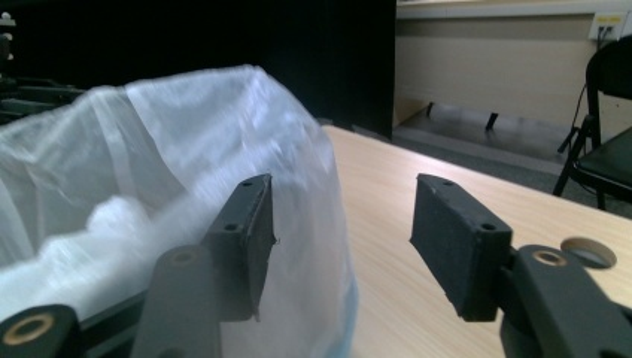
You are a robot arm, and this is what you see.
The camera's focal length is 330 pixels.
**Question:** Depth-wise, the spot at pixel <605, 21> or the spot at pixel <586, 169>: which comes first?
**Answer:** spot at pixel <586, 169>

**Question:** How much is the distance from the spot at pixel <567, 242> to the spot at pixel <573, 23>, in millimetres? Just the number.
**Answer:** 1215

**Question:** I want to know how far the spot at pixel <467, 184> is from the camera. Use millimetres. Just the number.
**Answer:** 511

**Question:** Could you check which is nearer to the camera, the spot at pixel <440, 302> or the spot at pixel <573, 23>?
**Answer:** spot at pixel <440, 302>

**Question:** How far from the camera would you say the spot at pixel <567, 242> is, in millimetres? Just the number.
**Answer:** 390

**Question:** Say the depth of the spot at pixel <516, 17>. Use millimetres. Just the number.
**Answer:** 1328

